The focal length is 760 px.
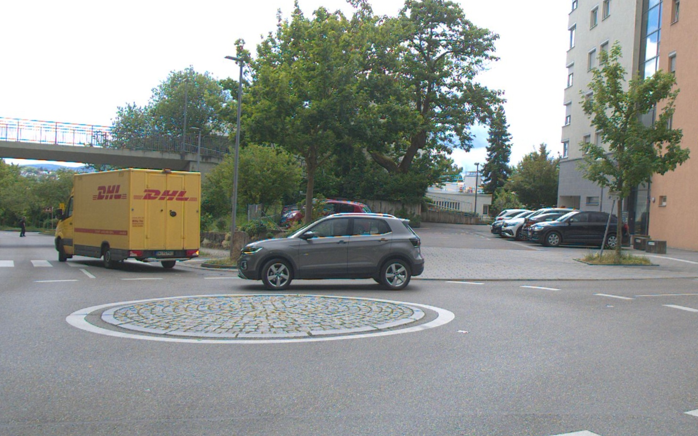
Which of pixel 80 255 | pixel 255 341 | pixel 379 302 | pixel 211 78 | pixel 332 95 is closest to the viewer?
pixel 255 341

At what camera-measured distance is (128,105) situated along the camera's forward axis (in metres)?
56.5

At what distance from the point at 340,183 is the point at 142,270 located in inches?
1160

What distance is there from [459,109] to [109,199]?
3791cm

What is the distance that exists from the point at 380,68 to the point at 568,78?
109 ft

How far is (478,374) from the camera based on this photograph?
7.45m

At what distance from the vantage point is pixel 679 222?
35465 mm

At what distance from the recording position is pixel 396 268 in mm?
16357

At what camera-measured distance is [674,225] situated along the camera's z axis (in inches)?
1421

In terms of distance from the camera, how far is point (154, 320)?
10849 mm

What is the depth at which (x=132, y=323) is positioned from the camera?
10644 millimetres

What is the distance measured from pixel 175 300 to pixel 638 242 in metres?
25.5

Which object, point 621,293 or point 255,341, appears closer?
point 255,341

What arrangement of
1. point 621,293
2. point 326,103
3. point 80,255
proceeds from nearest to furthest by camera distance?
point 621,293, point 80,255, point 326,103

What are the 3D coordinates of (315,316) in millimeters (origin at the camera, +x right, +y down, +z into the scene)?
(-489, 1371, 11192)

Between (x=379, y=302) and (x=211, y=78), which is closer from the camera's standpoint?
(x=379, y=302)

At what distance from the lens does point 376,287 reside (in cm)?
1694

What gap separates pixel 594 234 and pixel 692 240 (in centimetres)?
511

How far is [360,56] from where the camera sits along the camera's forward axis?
31075mm

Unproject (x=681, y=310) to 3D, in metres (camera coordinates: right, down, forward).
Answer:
(5.68, 1.52, 12.78)

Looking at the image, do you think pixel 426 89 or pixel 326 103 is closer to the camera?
pixel 326 103

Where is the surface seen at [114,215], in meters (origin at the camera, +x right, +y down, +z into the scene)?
(-6.53, -0.06, 21.61)

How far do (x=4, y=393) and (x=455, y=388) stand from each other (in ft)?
12.7
